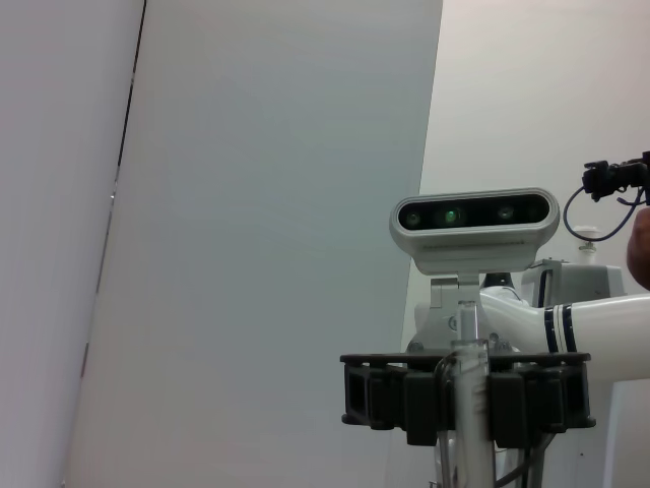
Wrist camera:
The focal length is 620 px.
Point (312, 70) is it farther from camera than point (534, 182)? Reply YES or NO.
NO
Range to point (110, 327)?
about 80.1 cm
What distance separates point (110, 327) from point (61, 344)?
about 7.5 cm
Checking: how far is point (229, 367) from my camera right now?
about 78.1 cm
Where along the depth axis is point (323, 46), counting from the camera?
about 81.6 cm
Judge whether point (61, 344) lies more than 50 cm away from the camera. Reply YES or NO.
YES
